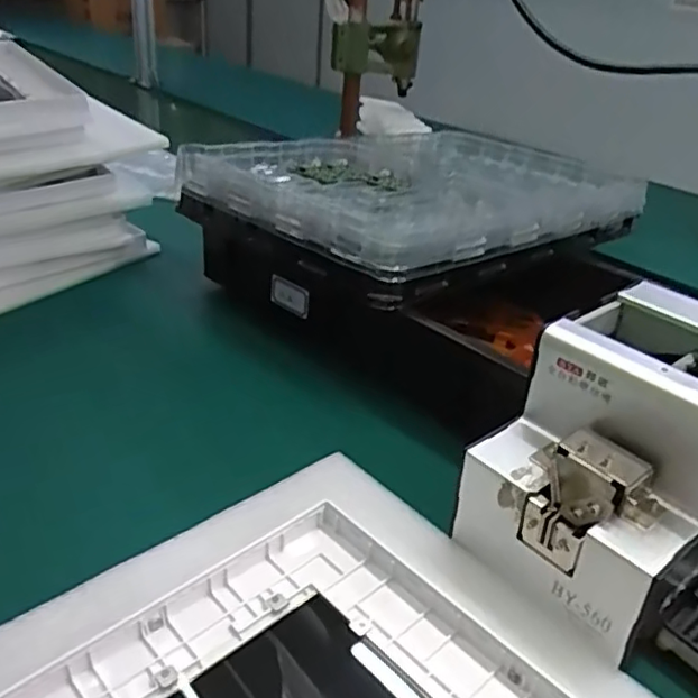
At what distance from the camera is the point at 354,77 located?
1.254m

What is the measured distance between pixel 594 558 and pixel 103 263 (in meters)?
0.713

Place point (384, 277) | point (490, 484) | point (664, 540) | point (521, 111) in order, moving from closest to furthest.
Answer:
point (664, 540)
point (490, 484)
point (384, 277)
point (521, 111)

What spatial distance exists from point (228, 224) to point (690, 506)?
0.504 meters

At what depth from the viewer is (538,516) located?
387 millimetres

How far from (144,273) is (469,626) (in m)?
0.664

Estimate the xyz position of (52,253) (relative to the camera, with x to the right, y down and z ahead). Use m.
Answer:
(-0.356, -0.115, 0.825)

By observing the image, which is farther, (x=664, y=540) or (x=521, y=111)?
(x=521, y=111)

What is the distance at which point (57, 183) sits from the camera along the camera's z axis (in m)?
0.819

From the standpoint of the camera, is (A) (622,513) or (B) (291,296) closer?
(A) (622,513)

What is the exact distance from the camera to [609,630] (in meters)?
0.369

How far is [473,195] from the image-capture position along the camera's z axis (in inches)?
29.93

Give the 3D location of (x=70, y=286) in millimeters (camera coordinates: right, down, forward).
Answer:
(-346, -77, 853)

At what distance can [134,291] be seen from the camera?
2.808ft

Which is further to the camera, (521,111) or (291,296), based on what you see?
(521,111)

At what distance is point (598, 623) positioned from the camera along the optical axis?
1.222 feet

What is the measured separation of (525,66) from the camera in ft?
4.172

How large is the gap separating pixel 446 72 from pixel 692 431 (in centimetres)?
112.6

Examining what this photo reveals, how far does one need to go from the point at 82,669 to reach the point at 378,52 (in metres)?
1.165

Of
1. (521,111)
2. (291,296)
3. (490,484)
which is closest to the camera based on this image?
(490,484)

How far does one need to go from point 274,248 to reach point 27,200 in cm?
34.6

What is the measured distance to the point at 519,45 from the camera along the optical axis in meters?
1.260

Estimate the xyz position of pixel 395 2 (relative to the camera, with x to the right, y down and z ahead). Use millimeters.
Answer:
(80, -592, 1176)
